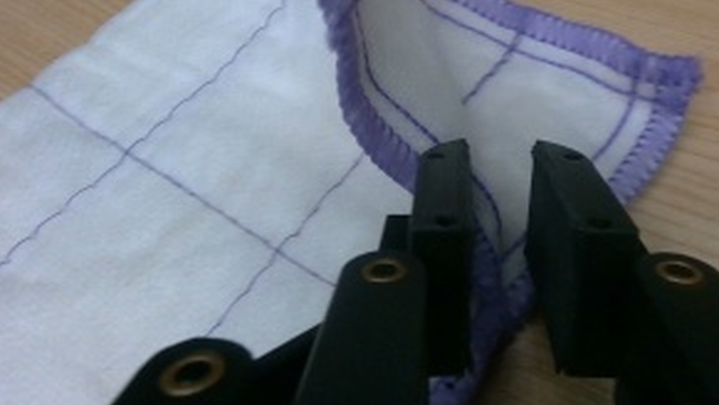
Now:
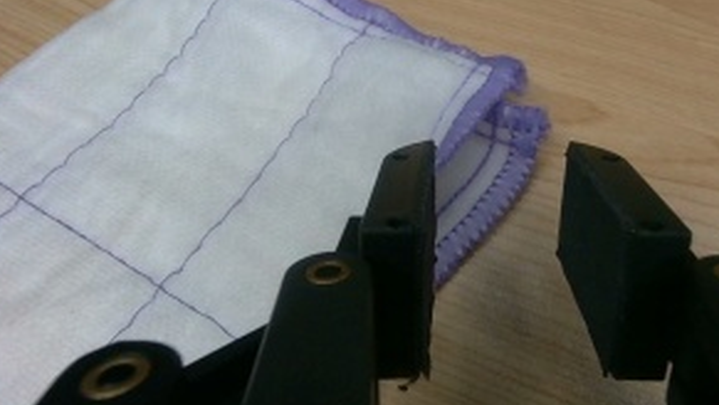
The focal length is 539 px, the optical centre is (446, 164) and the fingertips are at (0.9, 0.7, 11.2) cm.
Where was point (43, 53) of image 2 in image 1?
[140, 3]
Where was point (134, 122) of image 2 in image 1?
[238, 76]
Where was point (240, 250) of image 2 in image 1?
[363, 214]
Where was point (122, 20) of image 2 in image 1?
out of view
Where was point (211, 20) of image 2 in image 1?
out of view
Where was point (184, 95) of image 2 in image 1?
[289, 48]
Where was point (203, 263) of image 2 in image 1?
[323, 226]
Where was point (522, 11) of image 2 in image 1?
out of view
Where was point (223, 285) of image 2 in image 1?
[346, 251]
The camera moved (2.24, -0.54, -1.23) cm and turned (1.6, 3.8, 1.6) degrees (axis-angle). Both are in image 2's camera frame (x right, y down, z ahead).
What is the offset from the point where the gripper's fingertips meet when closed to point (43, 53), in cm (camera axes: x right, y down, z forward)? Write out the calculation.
In image 1: (140, 3)
Lens distortion: small
Corrected for the turn = (140, 3) rotated by (-1.6, -3.8, -1.6) degrees = (89, 22)
Disparity in x = 89 − 43 = 46 px
Pixels from centre = 89 − 446 = -357 px
Depth = (focal length × move right − pixels from centre × move ahead) ÷ disparity = (539 × 2.24 − (-357) × (-1.23)) ÷ 46 = (1207.36 − 439.11) ÷ 46 = 768.25 ÷ 46 = 16.7 cm
Right of the camera = (x − centre x) × depth ÷ focal length = (43 − 446) × 16.7 ÷ 539 = -12.5 cm
Down from the camera = (y − centre y) × depth ÷ focal length = (53 − 164) × 16.7 ÷ 539 = -3.4 cm
From the fingertips = (right, down, depth) − fingertips = (-12.5, -3.4, 16.7) − (0.9, 0.7, 11.2) = (-13.4, -4.1, 5.5) cm
If I closed now, would that point be between the fingertips? no
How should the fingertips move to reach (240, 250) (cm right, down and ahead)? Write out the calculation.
In image 1: (363, 214)
Lens distortion: small
Corrected for the turn = (363, 214) rotated by (-1.6, -3.8, -1.6) degrees = (327, 233)
Disparity in x = 327 − 240 = 87 px
Pixels from centre = 327 − 446 = -119 px
Depth = (focal length × move right − pixels from centre × move ahead) ÷ disparity = (539 × 2.24 − (-119) × (-1.23)) ÷ 87 = (1207.36 − 146.37) ÷ 87 = 1060.99 ÷ 87 = 12.2 cm
Right of the camera = (x − centre x) × depth ÷ focal length = (240 − 446) × 12.2 ÷ 539 = -4.7 cm
Down from the camera = (y − centre y) × depth ÷ focal length = (250 − 164) × 12.2 ÷ 539 = 1.9 cm
From the fingertips = (right, down, depth) − fingertips = (-4.7, 1.9, 12.2) − (0.9, 0.7, 11.2) = (-5.6, 1.2, 1.0) cm
If I closed now, would that point be between the fingertips? no
